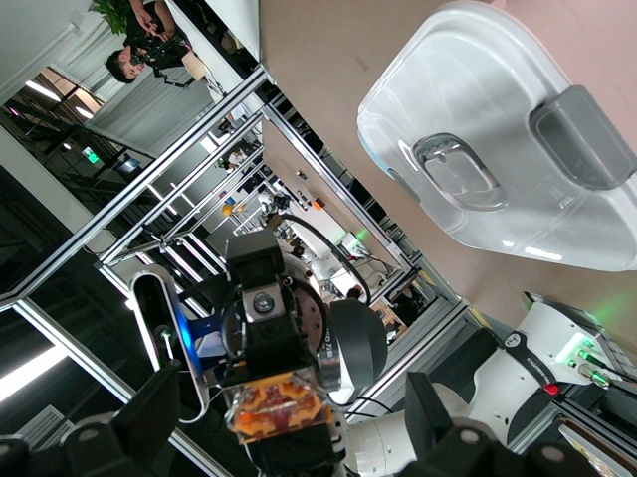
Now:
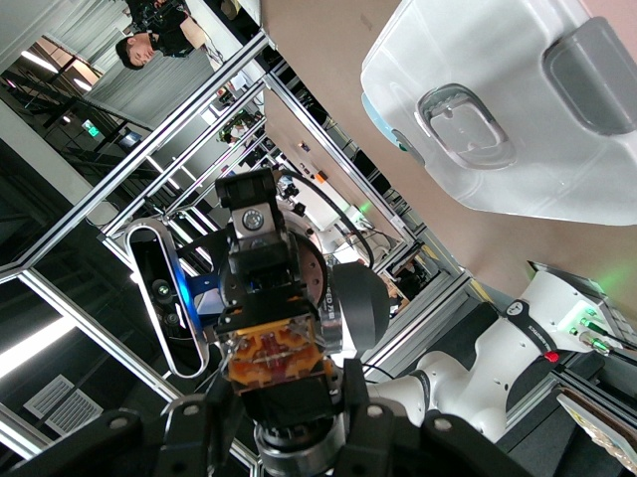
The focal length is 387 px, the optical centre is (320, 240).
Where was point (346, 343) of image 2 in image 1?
[345, 381]
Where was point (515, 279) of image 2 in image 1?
[512, 309]
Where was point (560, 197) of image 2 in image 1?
[551, 241]
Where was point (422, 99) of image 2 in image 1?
[416, 144]
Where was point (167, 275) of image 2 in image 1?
[169, 320]
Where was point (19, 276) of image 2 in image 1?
[13, 306]
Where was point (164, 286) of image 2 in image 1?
[166, 331]
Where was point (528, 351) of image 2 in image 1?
[527, 383]
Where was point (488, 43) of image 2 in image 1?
[477, 101]
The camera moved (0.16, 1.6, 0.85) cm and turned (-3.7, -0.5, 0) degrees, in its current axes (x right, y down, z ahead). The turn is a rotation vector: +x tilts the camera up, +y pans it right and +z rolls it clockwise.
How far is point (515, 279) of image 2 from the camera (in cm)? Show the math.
Same point in image 1: (512, 309)
Lens distortion: small
With the camera's turn undone = (512, 309) rotated by (3.7, 0.5, 0) degrees = (514, 284)
Disparity in y = 284 - 279 = 5 px, too small to triangulate
Estimated depth ≈ 112.2 cm
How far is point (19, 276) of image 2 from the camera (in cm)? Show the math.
Same point in image 1: (13, 306)
Lens distortion: small
With the camera's turn undone = (13, 306) rotated by (3.7, 0.5, 0) degrees = (21, 280)
Disparity in y = 280 - 276 = 4 px, too small to triangulate
Estimated depth ≈ 127.2 cm
